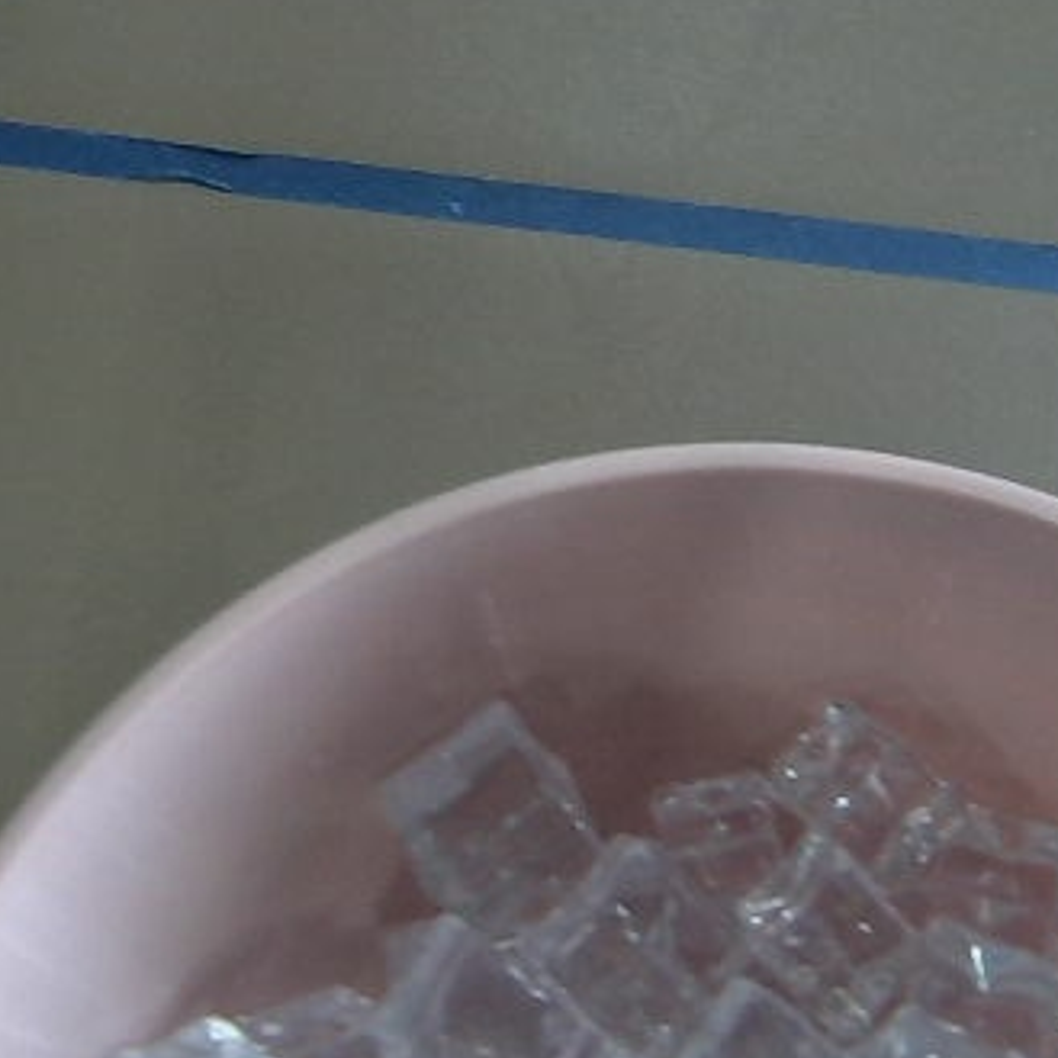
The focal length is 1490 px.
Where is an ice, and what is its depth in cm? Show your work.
Pixel: (490, 818)
Endpoints: (434, 748), (552, 905)
Size in the image = sqrt((552 - 434)^2 + (905 - 748)^2) = 196 px
Actual size: about 2.8 cm
Distance = focal length * actual size / size in the image = 1490 * 2.8 / 196 = 21.3 cm
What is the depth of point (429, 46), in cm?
31.0
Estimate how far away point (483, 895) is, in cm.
21.5
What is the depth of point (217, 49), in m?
0.311
